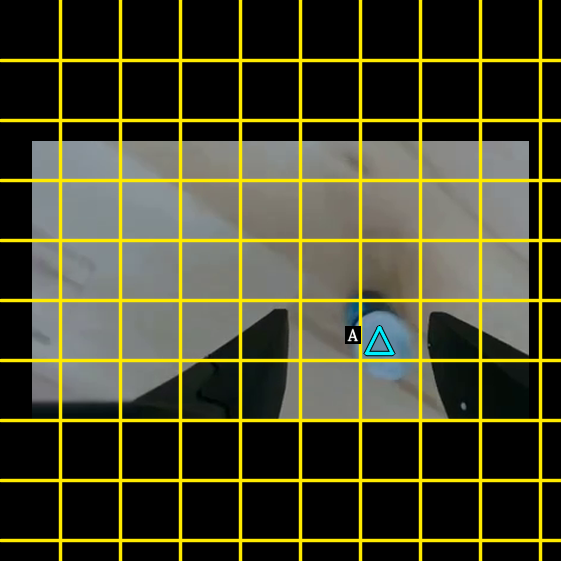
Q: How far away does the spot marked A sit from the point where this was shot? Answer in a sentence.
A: In this image, the depth of the spot marked A is roughly 12.6 cm.
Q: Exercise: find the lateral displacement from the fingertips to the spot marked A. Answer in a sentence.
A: The left-right offset of the spot marked A with respect to the end effector is 0.7 cm right.
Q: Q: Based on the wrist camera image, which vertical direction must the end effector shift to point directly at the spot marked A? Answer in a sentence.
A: In the camera picture, the vertical way to aim at the spot marked A is down.
